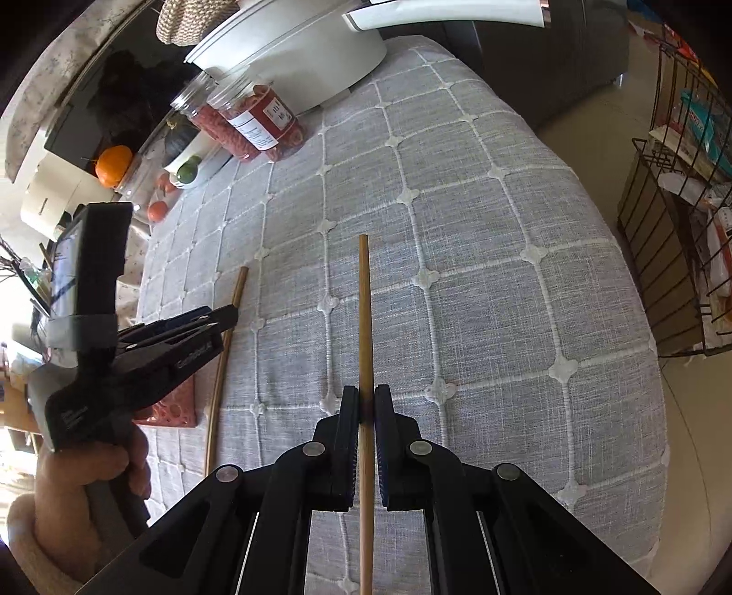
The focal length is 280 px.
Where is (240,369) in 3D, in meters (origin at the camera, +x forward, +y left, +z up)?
(0.225, 0.110, -0.041)

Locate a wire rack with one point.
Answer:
(686, 228)

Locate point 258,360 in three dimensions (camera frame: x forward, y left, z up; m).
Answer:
(0.218, 0.090, -0.031)

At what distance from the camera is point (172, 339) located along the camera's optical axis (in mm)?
120

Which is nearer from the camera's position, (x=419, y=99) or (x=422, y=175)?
(x=422, y=175)

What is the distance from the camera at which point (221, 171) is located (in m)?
0.34

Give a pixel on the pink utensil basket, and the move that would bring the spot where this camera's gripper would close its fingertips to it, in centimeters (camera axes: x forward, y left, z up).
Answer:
(176, 404), offset (9.5, 19.1, -4.5)

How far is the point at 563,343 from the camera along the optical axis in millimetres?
127

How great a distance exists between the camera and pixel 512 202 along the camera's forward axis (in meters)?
0.16

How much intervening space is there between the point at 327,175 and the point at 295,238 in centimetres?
6.8

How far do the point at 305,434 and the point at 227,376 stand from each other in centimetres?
10.0

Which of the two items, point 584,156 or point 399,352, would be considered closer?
point 399,352

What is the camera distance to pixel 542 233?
145 millimetres

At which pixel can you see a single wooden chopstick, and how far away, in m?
[364,311], 0.132 m

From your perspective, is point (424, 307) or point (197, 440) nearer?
point (424, 307)

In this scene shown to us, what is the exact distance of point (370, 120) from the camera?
234 millimetres

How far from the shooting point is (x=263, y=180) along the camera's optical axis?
11.13 inches

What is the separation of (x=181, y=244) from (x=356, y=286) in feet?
1.02

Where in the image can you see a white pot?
(293, 50)

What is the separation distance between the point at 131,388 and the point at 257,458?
134 mm

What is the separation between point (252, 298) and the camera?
23.8 cm
